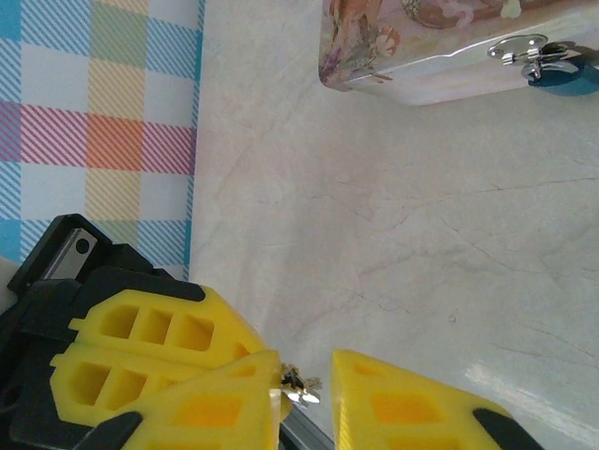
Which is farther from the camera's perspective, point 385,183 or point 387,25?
point 385,183

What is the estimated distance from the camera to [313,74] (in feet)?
1.306

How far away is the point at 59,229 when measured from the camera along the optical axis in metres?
0.149

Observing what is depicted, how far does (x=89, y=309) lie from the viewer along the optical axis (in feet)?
0.392

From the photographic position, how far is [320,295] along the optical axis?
0.390m

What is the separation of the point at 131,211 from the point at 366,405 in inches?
27.30

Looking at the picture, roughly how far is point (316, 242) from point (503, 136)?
0.664 feet

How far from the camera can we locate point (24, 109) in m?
0.573

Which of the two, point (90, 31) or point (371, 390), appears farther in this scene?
point (90, 31)

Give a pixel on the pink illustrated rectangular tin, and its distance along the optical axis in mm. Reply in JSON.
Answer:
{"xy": [411, 78], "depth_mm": 215}

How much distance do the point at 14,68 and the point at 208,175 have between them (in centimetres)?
31.5

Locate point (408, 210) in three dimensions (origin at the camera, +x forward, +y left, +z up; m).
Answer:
(0.301, -0.085, 0.012)

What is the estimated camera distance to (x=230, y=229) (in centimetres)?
55.5

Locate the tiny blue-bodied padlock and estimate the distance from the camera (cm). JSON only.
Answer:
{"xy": [568, 78], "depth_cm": 17.7}

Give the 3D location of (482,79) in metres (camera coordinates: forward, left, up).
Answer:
(0.218, -0.104, 0.082)

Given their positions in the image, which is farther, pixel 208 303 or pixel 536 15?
pixel 536 15

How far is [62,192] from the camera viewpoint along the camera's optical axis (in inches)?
24.34

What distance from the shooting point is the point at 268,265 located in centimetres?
47.2

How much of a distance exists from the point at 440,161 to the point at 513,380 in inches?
5.88
